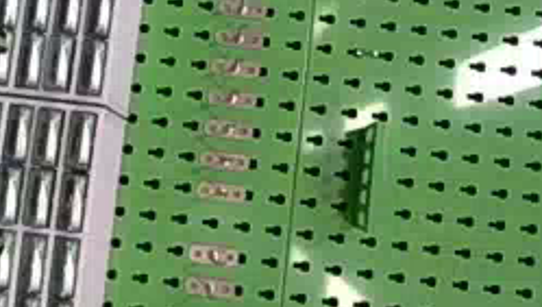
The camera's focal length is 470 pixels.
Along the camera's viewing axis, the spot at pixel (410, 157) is 78.8 centimetres out.
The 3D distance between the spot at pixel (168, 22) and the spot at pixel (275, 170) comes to 29.8 centimetres.
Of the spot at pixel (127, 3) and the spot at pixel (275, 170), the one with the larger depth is the spot at pixel (275, 170).
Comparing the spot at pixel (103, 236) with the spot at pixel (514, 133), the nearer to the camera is the spot at pixel (103, 236).
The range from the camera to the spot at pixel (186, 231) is 73.9 centimetres.
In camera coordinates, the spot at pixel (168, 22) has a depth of 75.4 centimetres.
